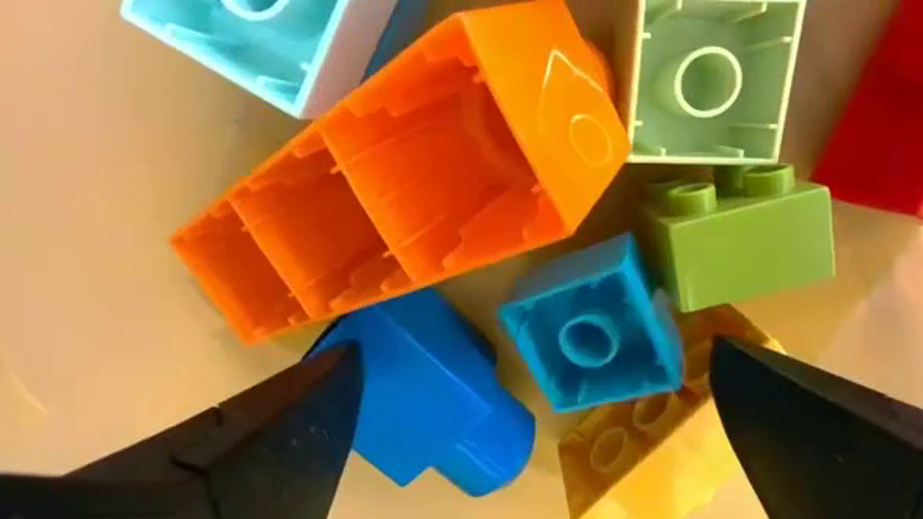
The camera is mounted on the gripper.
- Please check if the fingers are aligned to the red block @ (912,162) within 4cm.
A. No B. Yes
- A
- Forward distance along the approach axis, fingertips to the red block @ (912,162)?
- 0.7cm.
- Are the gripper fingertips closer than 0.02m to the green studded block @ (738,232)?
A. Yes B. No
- B
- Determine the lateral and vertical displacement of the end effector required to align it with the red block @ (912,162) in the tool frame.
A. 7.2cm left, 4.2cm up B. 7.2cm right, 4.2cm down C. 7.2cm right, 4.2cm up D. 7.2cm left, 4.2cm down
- C
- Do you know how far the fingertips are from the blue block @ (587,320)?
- 1.3cm.
